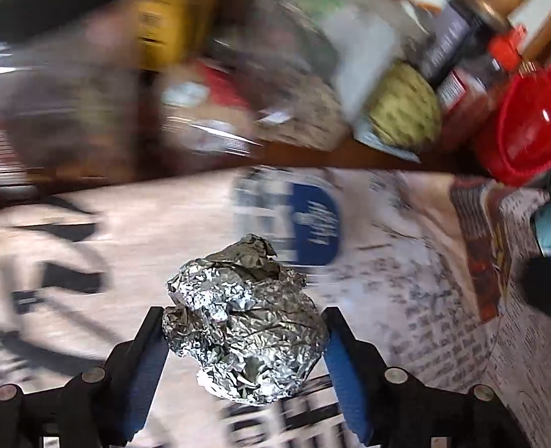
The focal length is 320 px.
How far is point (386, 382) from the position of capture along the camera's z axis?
0.240ft

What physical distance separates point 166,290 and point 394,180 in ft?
0.639

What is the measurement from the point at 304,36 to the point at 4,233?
0.598ft

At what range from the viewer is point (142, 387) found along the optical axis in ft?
0.250

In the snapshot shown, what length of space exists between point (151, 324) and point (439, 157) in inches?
12.09

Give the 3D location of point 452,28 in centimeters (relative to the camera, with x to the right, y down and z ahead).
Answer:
(19.3, -20.6, 24.9)

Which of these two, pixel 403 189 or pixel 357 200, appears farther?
pixel 403 189

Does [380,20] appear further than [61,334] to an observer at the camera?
Yes

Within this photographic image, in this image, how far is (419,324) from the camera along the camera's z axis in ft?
0.650

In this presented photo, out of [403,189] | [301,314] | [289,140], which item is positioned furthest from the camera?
[403,189]

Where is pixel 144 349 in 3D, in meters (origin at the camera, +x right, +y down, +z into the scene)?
(-0.039, 0.038, 0.084)

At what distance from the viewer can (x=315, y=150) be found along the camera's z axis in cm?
23.5

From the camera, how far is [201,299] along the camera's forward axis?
0.089 m

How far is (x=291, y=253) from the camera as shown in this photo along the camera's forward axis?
0.185 m

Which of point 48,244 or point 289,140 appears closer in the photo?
point 48,244

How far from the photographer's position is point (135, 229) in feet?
0.499

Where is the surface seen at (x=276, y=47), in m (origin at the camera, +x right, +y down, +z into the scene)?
(0.003, -0.099, 0.159)

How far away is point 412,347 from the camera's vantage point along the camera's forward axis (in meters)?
0.188

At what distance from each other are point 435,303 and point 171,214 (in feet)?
0.634

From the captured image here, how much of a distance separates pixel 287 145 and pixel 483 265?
0.695ft

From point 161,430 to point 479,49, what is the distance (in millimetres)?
384

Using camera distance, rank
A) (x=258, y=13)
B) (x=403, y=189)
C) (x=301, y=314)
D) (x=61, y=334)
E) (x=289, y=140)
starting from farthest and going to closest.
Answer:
(x=403, y=189), (x=289, y=140), (x=258, y=13), (x=61, y=334), (x=301, y=314)

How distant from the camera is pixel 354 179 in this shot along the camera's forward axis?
23.1cm
